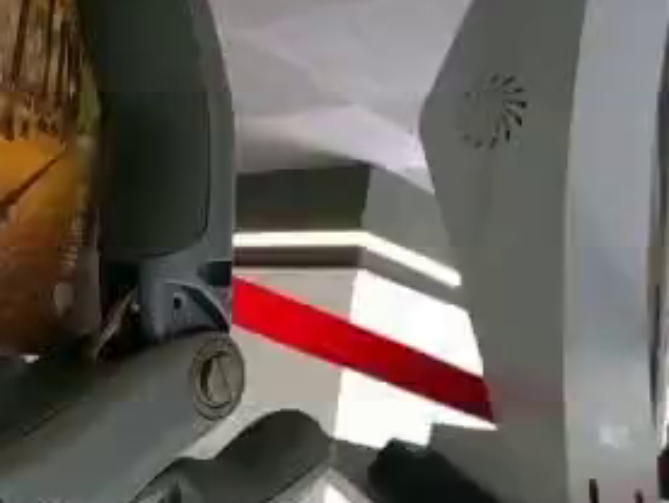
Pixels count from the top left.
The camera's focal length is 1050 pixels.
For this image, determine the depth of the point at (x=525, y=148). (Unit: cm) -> It's 123.0 centimeters away.
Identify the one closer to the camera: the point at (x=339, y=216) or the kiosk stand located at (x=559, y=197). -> The kiosk stand located at (x=559, y=197) is nearer.
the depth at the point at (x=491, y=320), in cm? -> 120.3 centimeters from the camera.
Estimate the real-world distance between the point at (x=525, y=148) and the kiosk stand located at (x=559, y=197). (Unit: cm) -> Best guess: 7.4 centimeters.
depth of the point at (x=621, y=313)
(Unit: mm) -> Looks like 1264 millimeters.
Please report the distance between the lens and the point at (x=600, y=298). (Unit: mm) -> Looks like 1225 millimeters.
